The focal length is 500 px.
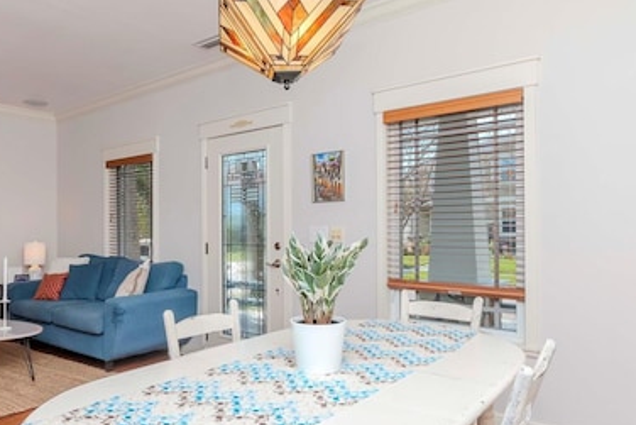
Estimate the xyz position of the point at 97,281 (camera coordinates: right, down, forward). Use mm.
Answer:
(-2178, 683, 4755)

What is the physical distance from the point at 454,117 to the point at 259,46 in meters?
1.95

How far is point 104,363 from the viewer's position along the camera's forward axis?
411 centimetres

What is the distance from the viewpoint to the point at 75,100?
5.44m

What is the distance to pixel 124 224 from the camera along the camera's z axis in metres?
5.32

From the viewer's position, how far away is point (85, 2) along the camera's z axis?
10.4 feet

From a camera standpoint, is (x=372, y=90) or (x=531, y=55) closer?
(x=531, y=55)

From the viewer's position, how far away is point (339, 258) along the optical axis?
5.09 ft

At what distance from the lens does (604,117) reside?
2680 mm

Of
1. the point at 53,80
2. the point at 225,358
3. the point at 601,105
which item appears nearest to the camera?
the point at 225,358

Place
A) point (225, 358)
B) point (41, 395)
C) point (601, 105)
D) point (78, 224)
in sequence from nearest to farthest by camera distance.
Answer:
point (225, 358), point (601, 105), point (41, 395), point (78, 224)

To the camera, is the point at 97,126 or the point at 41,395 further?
the point at 97,126

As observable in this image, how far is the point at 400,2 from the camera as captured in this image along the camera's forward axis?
3290mm

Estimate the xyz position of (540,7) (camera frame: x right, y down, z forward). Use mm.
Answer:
(1182, -1100, 2868)

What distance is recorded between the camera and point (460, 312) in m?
2.35

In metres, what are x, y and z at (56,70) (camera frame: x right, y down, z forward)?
(-2.40, -1.30, 4.44)

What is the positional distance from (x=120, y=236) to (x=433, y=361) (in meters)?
4.48

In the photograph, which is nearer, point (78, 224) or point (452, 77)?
point (452, 77)

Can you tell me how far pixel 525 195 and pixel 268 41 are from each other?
1.96 m

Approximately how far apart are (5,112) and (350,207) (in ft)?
14.9

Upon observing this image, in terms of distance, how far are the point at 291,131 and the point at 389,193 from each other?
987 millimetres

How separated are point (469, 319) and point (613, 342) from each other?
2.85ft

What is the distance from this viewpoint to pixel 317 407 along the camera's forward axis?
4.14 feet
